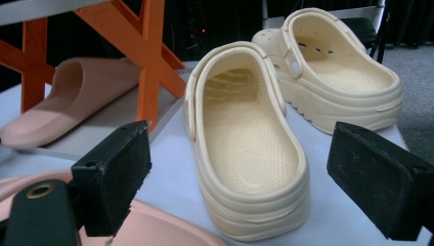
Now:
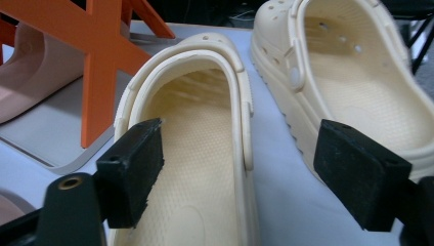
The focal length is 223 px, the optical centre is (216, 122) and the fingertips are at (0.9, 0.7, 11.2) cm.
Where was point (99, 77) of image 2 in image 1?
[149, 87]
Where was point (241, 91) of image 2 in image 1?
[269, 70]
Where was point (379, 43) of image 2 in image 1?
[344, 42]
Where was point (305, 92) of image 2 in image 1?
[305, 76]
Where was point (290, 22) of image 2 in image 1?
[284, 34]
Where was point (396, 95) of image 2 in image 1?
[364, 71]
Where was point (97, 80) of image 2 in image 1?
[148, 89]
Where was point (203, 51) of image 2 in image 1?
[239, 48]
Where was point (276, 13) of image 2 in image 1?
[269, 36]
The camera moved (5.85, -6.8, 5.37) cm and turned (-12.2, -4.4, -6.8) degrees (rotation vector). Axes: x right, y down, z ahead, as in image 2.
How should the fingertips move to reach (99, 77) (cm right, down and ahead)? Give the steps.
Match in image 1: (149, 87)
Lens distortion: small
Without the rotation = (149, 87) rotated by (12.2, 4.4, 6.8) degrees = (171, 30)
Parallax in x = 171 - 99 = 72 px
Pixels from centre = 171 - 216 = -45 px
Depth = (focal length * move right - pixels from centre * move ahead) / parallax = (223 * 5.85 - (-45) * 5.37) / 72 = (1304.55 - (-241.65)) / 72 = 1546.2 / 72 = 21.5 cm
Right of the camera = (x - centre x) * depth / focal length = (99 - 216) * 21.5 / 223 = -11.3 cm
Down from the camera = (y - centre y) * depth / focal length = (77 - 122) * 21.5 / 223 = -4.3 cm
Offset = (right, down, depth) - fingertips = (-11.3, -4.3, 21.5) - (0.9, 0.7, 11.2) = (-12.2, -5.0, 10.3) cm
Between the fingers? no
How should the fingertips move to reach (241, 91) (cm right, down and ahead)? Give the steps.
Match in image 1: (269, 70)
Lens distortion: small
Without the rotation = (269, 70) rotated by (12.2, 4.4, 6.8) degrees = (302, 23)
Parallax in y = 23 - 91 = -68 px
Pixels from centre = 23 - 122 = -99 px
Depth = (focal length * move down - pixels from centre * move ahead) / parallax = (223 * (-6.8) - (-99) * 5.37) / (-68) = (-1516.4 - (-531.63)) / (-68) = -984.77 / (-68) = 14.5 cm
Right of the camera = (x - centre x) * depth / focal length = (241 - 216) * 14.5 / 223 = 1.6 cm
Down from the camera = (y - centre y) * depth / focal length = (91 - 122) * 14.5 / 223 = -2.0 cm
Offset = (right, down, depth) - fingertips = (1.6, -2.0, 14.5) - (0.9, 0.7, 11.2) = (0.7, -2.7, 3.3) cm
Between the fingers? no
